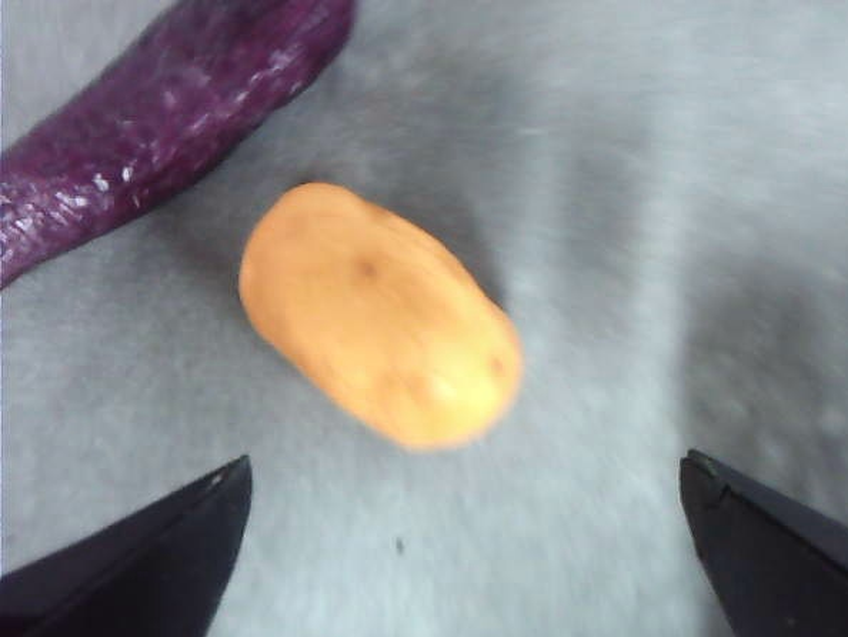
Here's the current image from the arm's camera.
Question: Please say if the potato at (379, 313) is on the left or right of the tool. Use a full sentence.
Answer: Compared with the jaws, the potato at (379, 313) is off to the left.

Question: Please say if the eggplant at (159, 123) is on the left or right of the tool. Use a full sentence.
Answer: Compared with the jaws, the eggplant at (159, 123) is off to the left.

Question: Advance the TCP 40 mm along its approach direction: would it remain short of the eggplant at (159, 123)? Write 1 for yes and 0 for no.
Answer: 1

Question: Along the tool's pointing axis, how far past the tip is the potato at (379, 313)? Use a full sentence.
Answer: The forward offset of the potato at (379, 313) from the gripper's fingertips along the gripper's axis is 6.0 cm.

